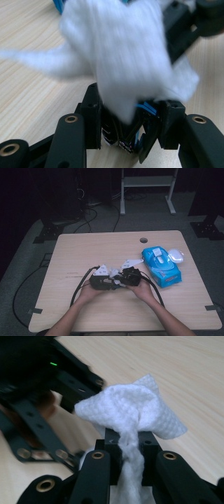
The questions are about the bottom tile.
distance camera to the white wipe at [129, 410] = 8.8cm
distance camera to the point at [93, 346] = 34.6cm
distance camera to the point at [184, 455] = 17.6cm
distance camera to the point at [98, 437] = 19.8cm
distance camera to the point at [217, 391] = 23.5cm
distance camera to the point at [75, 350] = 33.9cm
